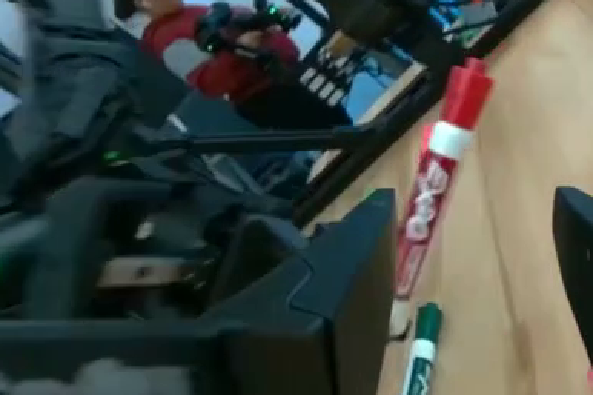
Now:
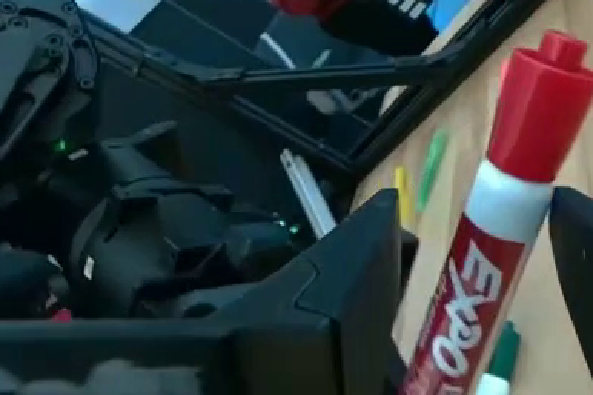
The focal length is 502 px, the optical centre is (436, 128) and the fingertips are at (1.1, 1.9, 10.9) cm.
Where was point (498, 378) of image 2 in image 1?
[427, 342]
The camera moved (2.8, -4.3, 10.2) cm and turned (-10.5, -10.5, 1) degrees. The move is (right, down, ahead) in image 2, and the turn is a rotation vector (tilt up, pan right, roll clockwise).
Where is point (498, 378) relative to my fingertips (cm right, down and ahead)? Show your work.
Match in image 1: (427, 342)
Lens distortion: small
With the camera's turn undone = (427, 342) rotated by (10.5, 10.5, -1) degrees = (521, 241)
Parallax in y = 241 − 378 = -137 px
Pixels from centre = 241 − 128 = 113 px
Depth = (focal length × move down − pixels from centre × move ahead) ÷ parallax = (502 × (-4.3) − 113 × 10.2) ÷ (-137) = (-2158.6 − 1152.6) ÷ (-137) = -3311.2 ÷ (-137) = 24.2 cm
Right of the camera = (x − centre x) × depth ÷ focal length = (498 − 436) × 24.2 ÷ 502 = 3.0 cm
Down from the camera = (y − centre y) × depth ÷ focal length = (378 − 128) × 24.2 ÷ 502 = 12.1 cm
From the fingertips = (right, down, depth) − fingertips = (3.0, 12.1, 24.2) − (1.1, 1.9, 10.9) = (1.9, 10.2, 13.3) cm
Between the fingers? no
